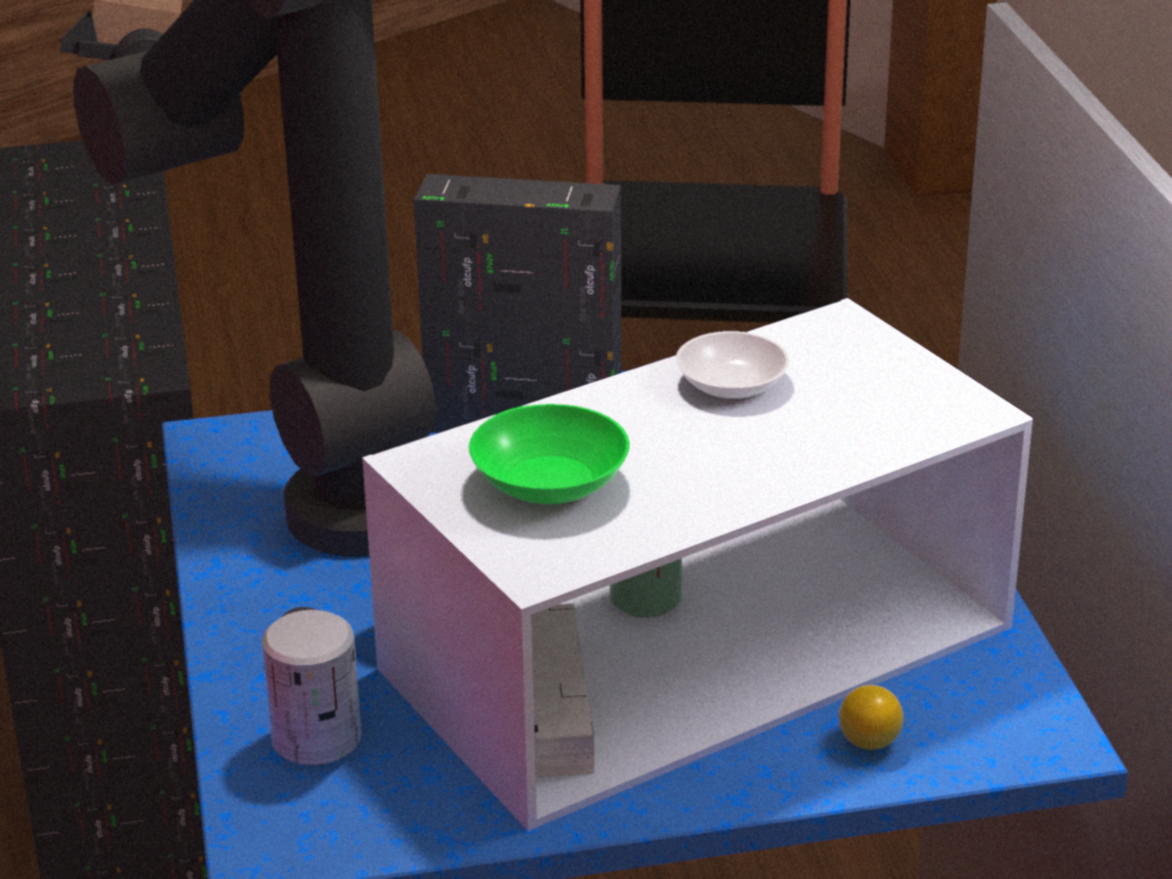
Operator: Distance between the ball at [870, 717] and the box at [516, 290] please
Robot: 0.60 meters
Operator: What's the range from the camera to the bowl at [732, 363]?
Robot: 2.11 meters
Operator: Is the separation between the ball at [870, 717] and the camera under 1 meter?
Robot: no
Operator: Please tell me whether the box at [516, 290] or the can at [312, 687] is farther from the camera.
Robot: the box
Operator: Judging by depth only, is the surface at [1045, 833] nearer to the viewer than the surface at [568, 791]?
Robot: no
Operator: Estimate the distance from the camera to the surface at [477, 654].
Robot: 1.91 meters
